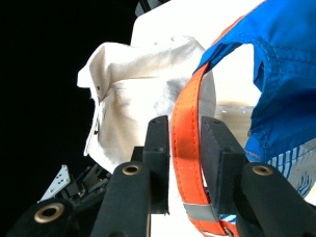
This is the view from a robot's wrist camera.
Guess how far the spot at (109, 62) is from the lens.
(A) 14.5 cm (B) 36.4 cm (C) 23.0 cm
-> C
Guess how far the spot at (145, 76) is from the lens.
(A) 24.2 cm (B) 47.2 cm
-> A
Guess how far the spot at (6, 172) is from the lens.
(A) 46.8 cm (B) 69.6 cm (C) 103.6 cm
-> C
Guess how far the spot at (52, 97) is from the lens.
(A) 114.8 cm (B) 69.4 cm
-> A
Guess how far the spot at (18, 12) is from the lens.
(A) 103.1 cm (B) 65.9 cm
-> A
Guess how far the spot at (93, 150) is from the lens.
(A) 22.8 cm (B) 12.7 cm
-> A
